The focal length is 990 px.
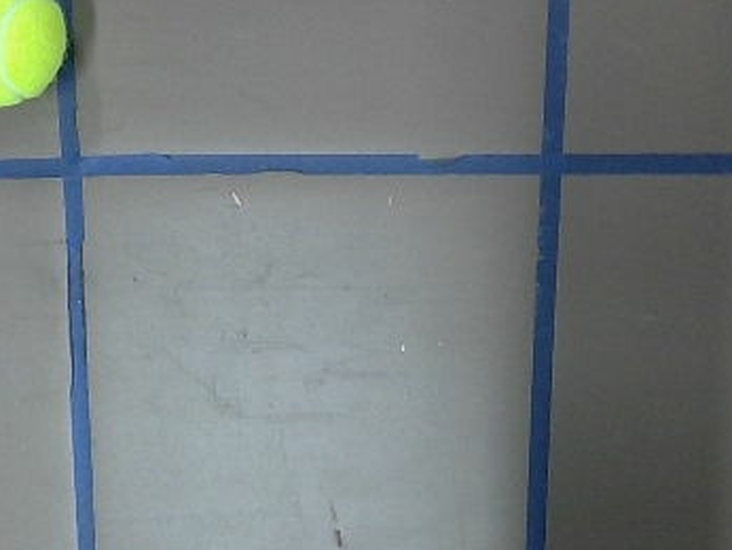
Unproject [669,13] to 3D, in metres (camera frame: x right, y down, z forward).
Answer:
(0.139, -0.119, 0.470)

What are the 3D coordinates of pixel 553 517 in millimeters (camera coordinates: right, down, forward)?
(95, 123, 495)

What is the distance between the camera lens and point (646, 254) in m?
0.480

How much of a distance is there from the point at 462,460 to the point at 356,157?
0.524 feet

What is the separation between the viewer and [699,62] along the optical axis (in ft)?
1.546

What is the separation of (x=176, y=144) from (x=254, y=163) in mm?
40

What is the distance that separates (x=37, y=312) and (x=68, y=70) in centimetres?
12.2

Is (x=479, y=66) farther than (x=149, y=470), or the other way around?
(x=149, y=470)

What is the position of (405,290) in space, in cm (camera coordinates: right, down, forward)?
(1.9, 0.8, 49.1)

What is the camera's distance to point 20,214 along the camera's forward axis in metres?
0.504

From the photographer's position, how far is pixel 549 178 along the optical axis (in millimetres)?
481

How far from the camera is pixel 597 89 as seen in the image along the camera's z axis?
476mm

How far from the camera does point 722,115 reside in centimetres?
47.2

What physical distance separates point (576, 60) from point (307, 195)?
0.141 metres

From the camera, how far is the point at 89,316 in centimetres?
50.6

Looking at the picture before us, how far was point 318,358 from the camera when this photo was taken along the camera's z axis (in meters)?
0.498

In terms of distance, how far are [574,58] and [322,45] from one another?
11.8 centimetres

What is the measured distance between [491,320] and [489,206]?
0.182 feet

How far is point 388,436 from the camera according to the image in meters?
0.498
